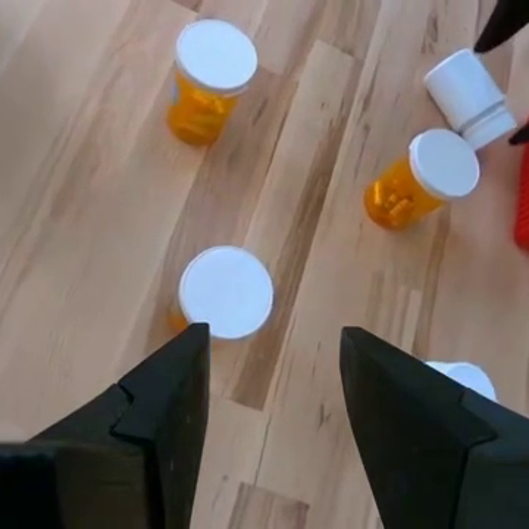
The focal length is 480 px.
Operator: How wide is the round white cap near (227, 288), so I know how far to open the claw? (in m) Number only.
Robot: 0.045
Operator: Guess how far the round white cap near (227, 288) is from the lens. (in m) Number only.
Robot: 0.225
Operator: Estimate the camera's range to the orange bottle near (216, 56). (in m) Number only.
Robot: 0.258
